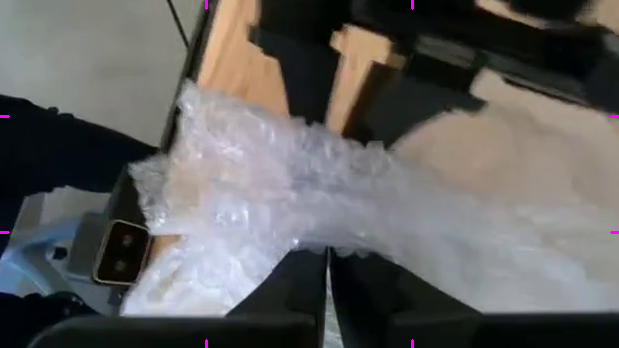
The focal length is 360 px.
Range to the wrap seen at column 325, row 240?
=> About 9.1 cm from the camera.
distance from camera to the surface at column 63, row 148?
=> Depth: 57.8 cm.
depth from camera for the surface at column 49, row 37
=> About 135.1 cm from the camera.
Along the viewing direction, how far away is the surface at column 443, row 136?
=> I'd say 26.3 cm.
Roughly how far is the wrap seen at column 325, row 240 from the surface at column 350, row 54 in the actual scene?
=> They're about 23.8 cm apart.
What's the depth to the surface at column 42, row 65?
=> Its depth is about 131.3 cm.
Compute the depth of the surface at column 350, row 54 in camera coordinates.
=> Depth: 29.6 cm.
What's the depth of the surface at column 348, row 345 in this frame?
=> That's 8.1 cm.
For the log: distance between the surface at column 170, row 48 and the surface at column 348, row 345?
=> It's about 132.9 cm.
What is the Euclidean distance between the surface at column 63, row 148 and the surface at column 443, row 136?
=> It comes to 60.3 cm.
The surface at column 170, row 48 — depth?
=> Around 122.1 cm.
